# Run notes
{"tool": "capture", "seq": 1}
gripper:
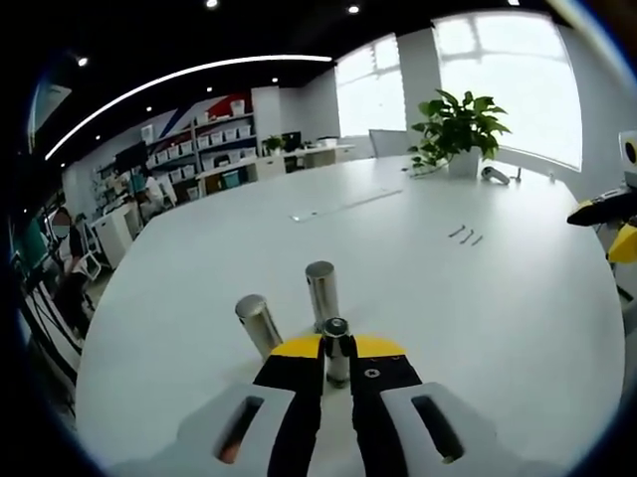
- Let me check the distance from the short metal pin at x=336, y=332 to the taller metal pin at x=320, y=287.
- roughly 4.4 centimetres
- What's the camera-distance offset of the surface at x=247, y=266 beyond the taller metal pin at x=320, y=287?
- Approximately 13.1 centimetres.
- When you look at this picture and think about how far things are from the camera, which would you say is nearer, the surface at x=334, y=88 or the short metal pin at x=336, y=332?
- The closer one is the short metal pin at x=336, y=332.
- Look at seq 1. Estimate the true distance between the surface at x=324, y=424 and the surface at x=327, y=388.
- I'd say 2.9 centimetres.
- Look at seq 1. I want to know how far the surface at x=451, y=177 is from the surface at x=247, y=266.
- Around 73.7 centimetres.
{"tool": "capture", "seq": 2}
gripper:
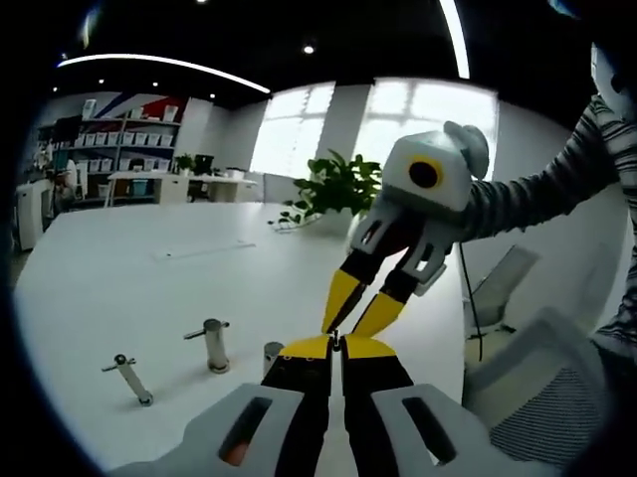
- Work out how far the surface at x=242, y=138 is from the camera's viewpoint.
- 423.8 centimetres or so.
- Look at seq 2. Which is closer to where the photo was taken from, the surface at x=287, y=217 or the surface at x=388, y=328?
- The surface at x=388, y=328 is closer to the camera.
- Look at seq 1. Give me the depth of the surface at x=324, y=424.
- Its depth is about 9.7 centimetres.
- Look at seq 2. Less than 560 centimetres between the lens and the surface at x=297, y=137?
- yes
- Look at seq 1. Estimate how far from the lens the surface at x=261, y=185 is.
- About 78.0 centimetres.
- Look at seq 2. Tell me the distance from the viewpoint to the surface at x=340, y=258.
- 62.8 centimetres or so.
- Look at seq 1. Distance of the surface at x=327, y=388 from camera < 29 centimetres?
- yes
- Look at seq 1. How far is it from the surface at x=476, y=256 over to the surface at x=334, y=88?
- About 477.8 centimetres, straight-line.
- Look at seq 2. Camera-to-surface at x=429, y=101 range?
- It's 207.6 centimetres away.
